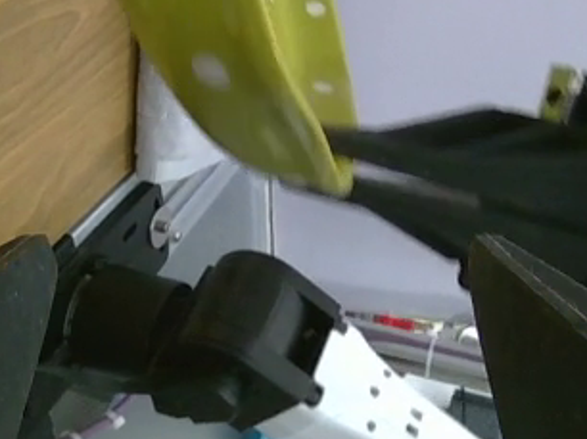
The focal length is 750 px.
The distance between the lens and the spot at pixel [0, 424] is 5.0 inches.
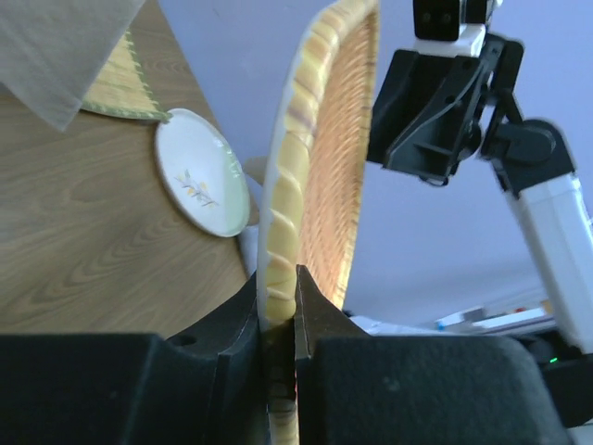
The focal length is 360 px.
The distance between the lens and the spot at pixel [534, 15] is 22.7 inches.
